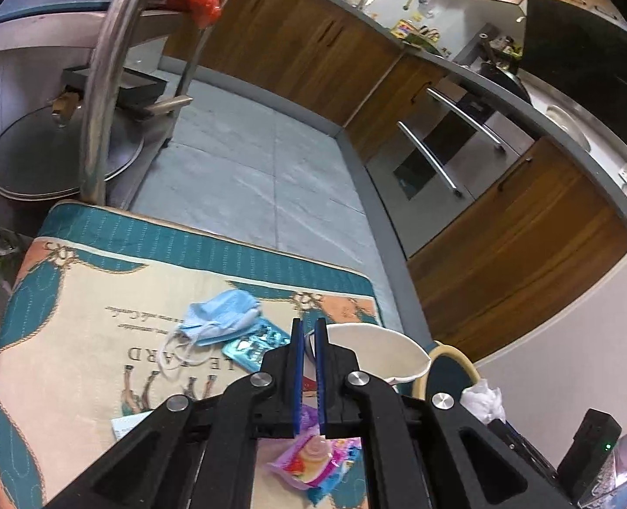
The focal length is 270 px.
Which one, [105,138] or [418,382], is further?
[418,382]

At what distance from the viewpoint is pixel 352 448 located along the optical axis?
0.717 ft

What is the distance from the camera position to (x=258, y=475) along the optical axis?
0.186 m

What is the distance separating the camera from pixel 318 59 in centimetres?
118.7

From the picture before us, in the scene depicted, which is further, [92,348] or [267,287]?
[267,287]

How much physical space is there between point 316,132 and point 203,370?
1.548m

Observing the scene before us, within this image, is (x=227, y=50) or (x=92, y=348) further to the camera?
(x=227, y=50)

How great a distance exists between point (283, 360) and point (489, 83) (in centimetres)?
105.5

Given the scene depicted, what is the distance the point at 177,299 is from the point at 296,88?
145.7 centimetres

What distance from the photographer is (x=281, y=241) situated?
76.2 cm

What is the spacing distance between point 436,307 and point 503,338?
0.240 metres

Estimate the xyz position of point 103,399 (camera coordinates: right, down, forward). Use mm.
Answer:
(-184, 126, 154)

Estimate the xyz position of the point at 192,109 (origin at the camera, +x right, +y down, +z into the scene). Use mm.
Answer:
(-523, -639, 958)

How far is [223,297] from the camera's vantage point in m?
0.265

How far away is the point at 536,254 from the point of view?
488mm

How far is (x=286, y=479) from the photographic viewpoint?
0.184m

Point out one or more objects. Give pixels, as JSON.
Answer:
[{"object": "paper cup", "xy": [371, 352]}]

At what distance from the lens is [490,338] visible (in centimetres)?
54.8
